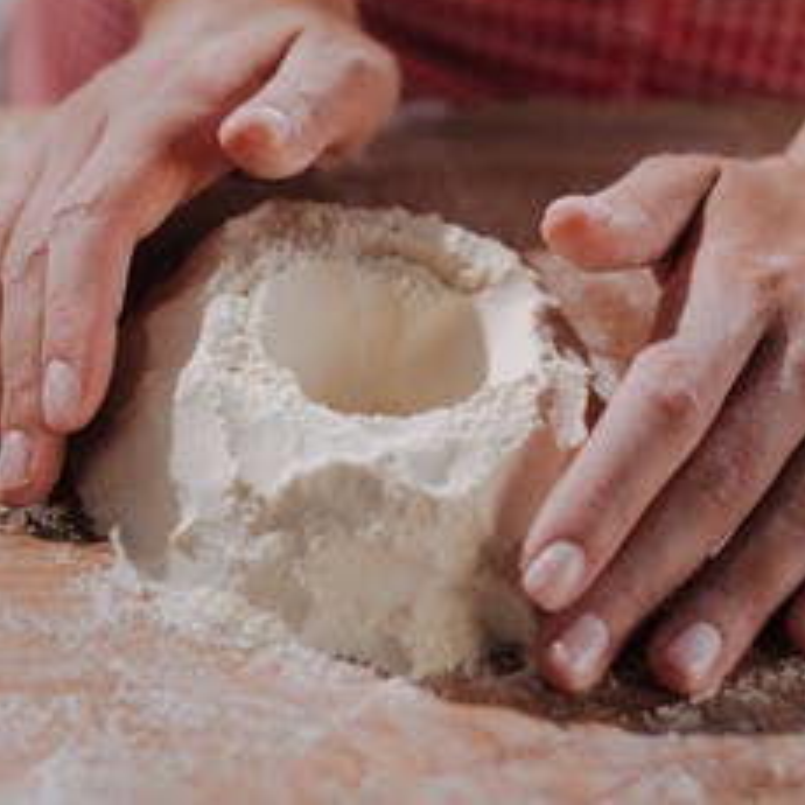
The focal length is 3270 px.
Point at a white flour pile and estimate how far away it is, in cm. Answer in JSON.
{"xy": [341, 435], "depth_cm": 92.4}
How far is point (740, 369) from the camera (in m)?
0.937
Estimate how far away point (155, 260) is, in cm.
104.5
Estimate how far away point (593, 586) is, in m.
0.907
